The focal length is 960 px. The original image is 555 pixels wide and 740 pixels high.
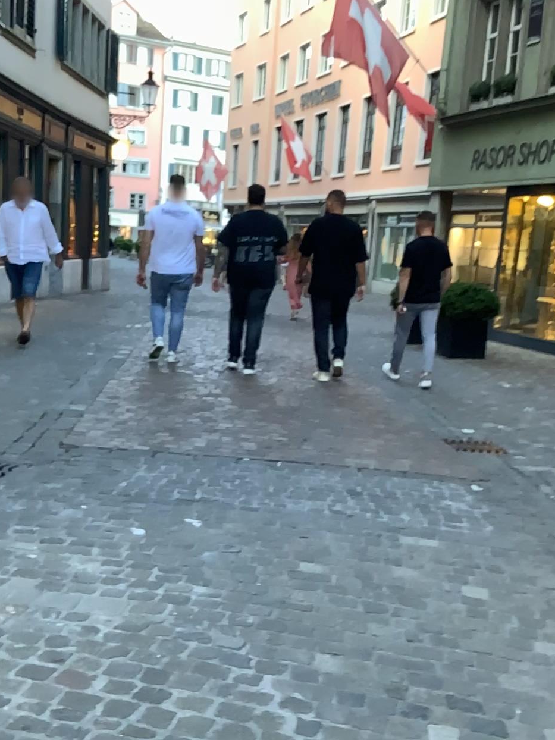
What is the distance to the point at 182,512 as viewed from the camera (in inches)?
167

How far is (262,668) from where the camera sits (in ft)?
9.00

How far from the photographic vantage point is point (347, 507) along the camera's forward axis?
455 centimetres

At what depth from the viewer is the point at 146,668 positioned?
8.74 ft

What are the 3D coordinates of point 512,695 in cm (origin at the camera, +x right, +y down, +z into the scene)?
(68, 95, 275)

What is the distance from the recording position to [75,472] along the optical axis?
4.76 m

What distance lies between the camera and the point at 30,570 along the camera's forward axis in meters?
3.37

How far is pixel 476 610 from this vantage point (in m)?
3.41

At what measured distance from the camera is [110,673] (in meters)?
2.61

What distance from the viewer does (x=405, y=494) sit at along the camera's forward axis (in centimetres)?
489
